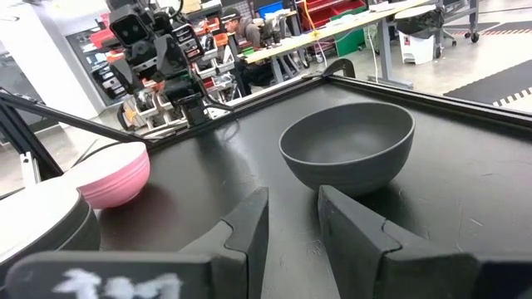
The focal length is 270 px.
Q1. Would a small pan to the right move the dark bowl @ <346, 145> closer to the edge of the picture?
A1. no

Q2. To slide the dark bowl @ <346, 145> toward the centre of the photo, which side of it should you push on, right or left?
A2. right

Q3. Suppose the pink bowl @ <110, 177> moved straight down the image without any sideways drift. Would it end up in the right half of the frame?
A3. no

